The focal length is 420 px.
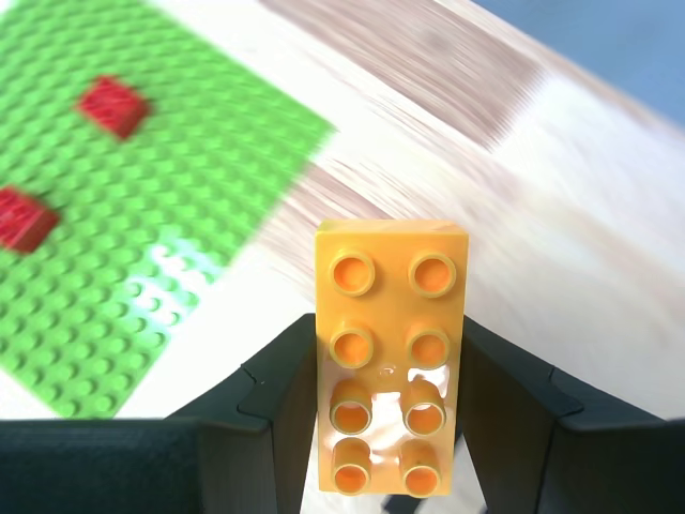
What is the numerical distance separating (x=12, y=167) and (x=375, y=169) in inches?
9.98

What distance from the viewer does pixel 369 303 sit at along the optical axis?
91mm

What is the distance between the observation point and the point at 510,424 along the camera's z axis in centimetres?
7.2

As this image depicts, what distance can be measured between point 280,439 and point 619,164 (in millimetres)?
313

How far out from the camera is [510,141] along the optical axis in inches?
11.55

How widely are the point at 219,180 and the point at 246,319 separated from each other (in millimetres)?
97

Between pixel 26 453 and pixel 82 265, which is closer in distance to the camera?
pixel 26 453

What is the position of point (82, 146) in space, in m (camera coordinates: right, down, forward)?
(-0.187, -0.078, 0.294)

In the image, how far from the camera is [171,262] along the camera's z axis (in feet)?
0.92

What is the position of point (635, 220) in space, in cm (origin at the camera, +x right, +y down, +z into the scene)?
(19.3, -2.5, 28.3)

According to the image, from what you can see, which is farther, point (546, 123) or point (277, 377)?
point (546, 123)

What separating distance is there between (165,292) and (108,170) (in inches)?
3.71

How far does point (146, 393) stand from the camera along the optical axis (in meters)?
0.27

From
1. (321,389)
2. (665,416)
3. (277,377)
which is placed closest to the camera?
(277,377)

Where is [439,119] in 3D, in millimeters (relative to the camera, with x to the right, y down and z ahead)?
(63, -97, 297)

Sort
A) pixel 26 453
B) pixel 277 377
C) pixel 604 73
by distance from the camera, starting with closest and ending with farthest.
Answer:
pixel 26 453 < pixel 277 377 < pixel 604 73

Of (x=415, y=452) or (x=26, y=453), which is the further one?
(x=415, y=452)

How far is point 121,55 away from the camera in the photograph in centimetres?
30.6

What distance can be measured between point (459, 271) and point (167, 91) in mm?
289

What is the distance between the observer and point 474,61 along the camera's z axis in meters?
0.30

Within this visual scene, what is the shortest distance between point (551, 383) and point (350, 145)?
249 mm

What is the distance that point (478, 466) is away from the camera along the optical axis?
0.08m

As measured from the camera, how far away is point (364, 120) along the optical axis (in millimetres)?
298
